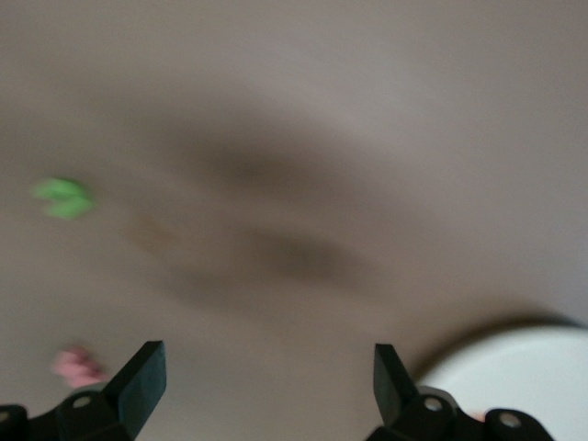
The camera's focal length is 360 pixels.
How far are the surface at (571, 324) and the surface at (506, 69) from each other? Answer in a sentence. It comes to 7.4 inches.
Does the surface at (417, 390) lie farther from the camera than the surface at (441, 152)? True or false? False.
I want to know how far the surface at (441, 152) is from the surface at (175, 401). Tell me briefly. 10.9 inches
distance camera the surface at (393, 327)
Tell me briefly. Roughly 10.4 inches from the viewpoint.
